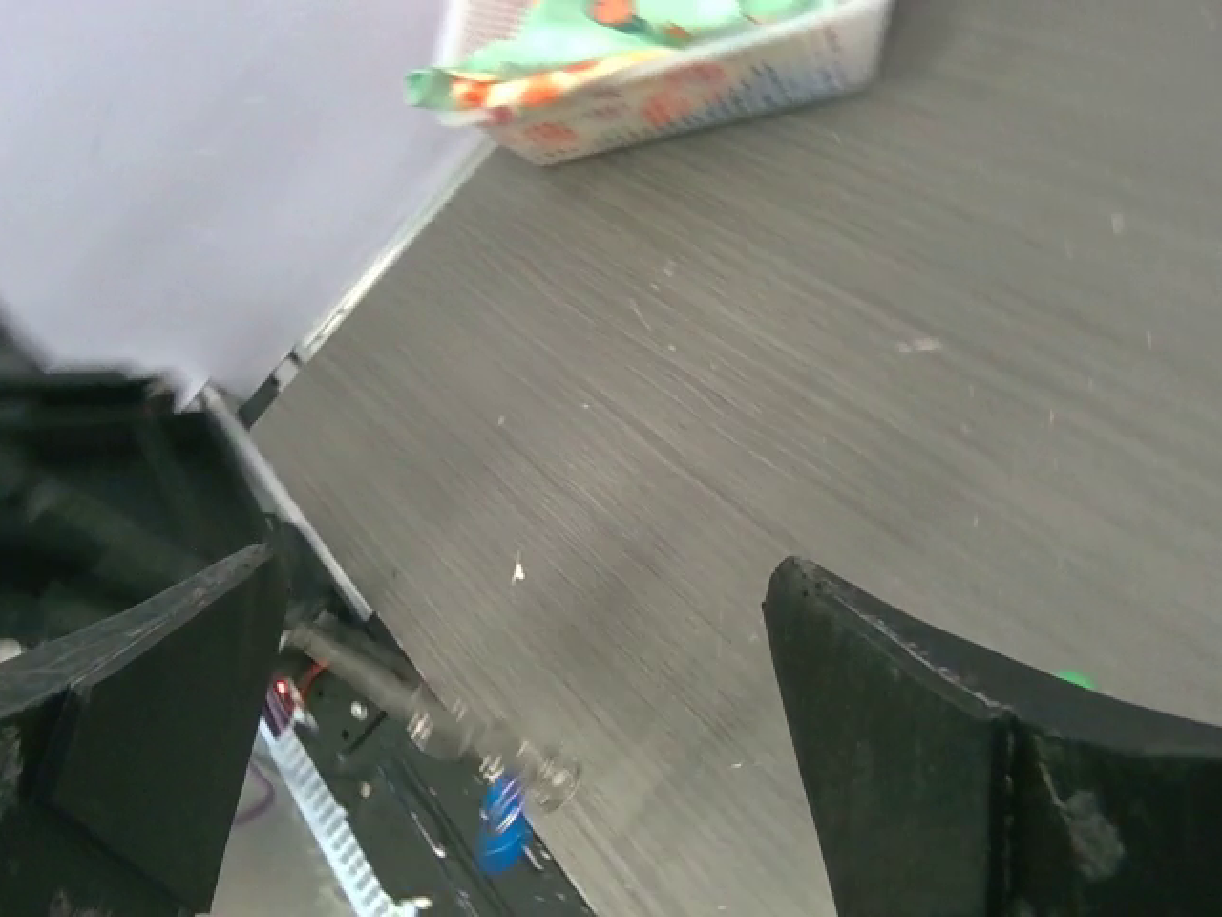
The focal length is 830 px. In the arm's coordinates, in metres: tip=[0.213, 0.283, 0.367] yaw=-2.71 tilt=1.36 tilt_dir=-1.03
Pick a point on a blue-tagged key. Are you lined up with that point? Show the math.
Blue-tagged key: at (505, 830)
Spot straight below the gripper: (838, 772)
Offset right in the picture: about -0.200 m
Offset up in the picture: about -0.023 m
Picture right, in the arm's axes = (cos(yaw), sin(yaw)) = (cos(-2.71), sin(-2.71)) = (-0.908, -0.418)
Picture up, in the arm's axes = (-sin(yaw), cos(yaw)) = (0.418, -0.908)
Move = offset right * picture right + offset up * picture up = -0.200 * (-0.908, -0.418) + (-0.023) * (0.418, -0.908) = (0.172, 0.104) m
New position = tip + move = (0.213, 0.283) + (0.172, 0.104) = (0.385, 0.387) m
Distance to move = sqrt(0.172^2 + 0.104^2) = 0.201 m
Lined up (within 0.02 m)? 0.201 >= 0.02, so no
